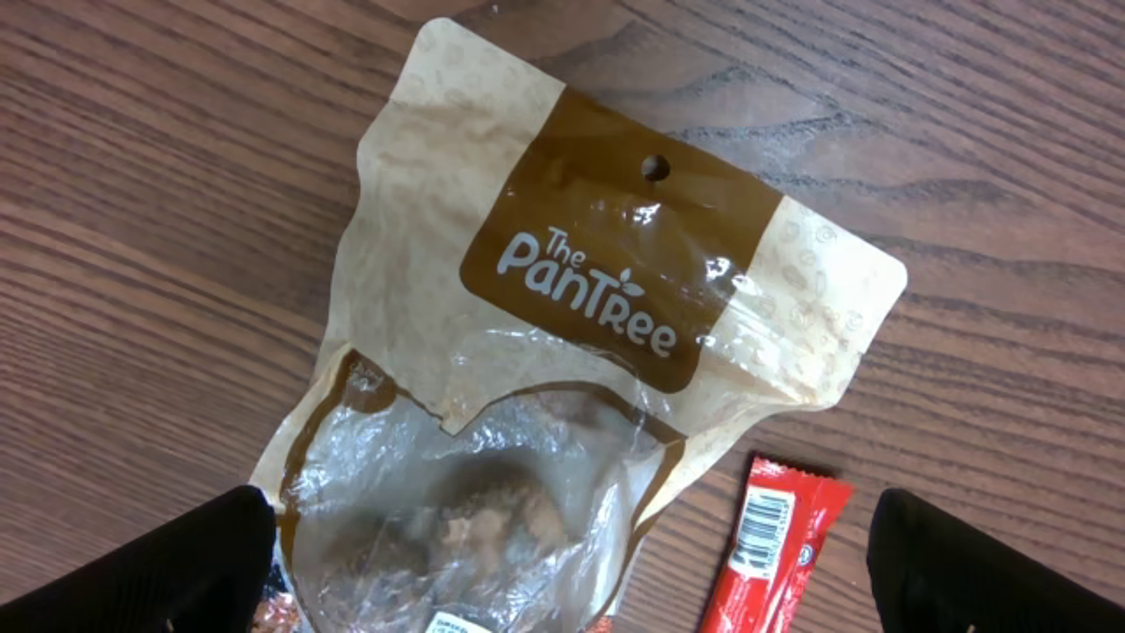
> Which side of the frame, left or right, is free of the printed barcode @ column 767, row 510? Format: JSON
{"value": "left"}
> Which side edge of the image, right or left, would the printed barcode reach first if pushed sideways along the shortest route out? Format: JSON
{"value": "right"}
